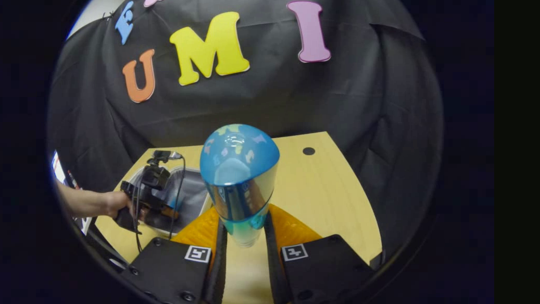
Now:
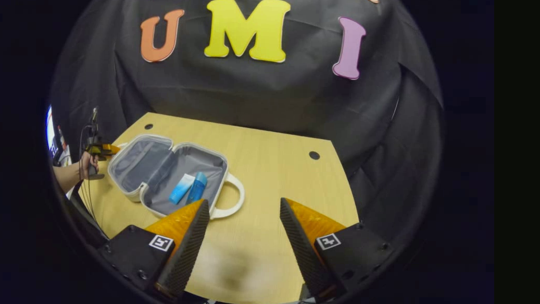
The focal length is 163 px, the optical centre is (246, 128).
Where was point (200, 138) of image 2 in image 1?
[193, 162]
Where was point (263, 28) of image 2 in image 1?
[221, 44]
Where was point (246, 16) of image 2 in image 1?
[204, 39]
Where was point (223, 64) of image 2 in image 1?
[197, 89]
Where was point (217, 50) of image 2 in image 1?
[189, 77]
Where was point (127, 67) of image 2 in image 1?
[120, 110]
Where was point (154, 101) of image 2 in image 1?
[151, 137]
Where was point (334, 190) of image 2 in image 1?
[335, 182]
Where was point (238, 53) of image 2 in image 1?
[207, 74]
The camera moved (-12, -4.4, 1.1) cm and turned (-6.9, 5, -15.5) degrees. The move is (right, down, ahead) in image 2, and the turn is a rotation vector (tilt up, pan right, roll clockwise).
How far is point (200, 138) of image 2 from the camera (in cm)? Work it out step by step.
Match in image 1: (193, 162)
Lens distortion: too large to triangulate
Depth by eye: about 71.1 cm
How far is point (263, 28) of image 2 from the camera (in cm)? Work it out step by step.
Match in image 1: (221, 44)
Lens distortion: too large to triangulate
Depth by eye: about 57.3 cm
